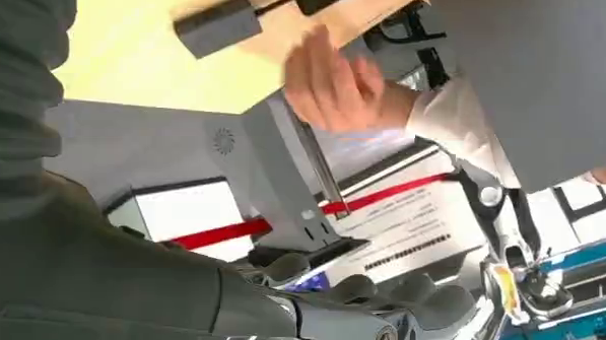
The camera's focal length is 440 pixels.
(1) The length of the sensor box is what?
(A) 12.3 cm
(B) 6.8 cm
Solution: B
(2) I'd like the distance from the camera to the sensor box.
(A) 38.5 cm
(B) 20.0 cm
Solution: A
